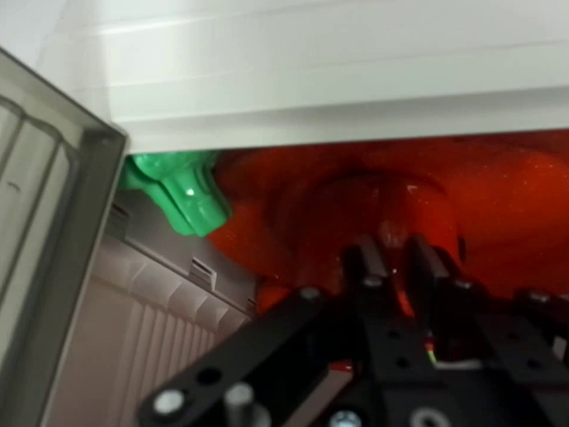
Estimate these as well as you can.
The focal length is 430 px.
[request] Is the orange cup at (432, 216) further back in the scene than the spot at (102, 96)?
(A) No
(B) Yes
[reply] B
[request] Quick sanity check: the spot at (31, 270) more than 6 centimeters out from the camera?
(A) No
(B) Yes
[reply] B
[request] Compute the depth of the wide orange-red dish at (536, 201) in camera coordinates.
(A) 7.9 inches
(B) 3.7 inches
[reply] A
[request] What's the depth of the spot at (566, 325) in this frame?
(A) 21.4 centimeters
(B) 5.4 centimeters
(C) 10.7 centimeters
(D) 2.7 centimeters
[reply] C
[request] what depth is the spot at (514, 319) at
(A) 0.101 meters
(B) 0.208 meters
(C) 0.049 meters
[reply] A
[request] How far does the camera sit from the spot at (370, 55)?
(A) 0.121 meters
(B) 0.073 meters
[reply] A
